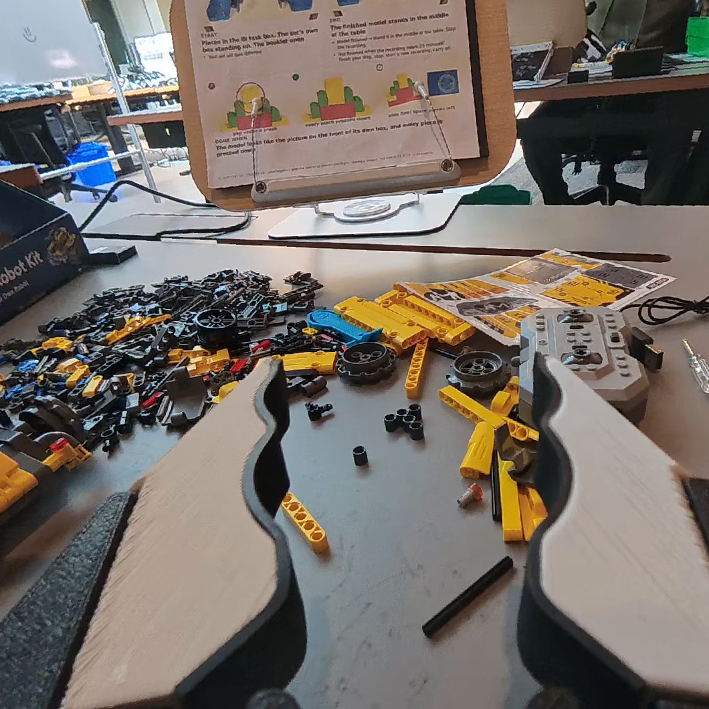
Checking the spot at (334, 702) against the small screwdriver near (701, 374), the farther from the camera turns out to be the small screwdriver near (701, 374).
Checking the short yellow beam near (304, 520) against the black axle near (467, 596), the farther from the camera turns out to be the short yellow beam.
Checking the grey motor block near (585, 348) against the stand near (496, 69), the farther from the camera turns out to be the stand.
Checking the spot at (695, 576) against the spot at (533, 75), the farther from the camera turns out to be the spot at (533, 75).
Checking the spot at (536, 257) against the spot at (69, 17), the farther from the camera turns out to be the spot at (69, 17).
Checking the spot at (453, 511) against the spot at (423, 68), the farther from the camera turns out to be the spot at (423, 68).
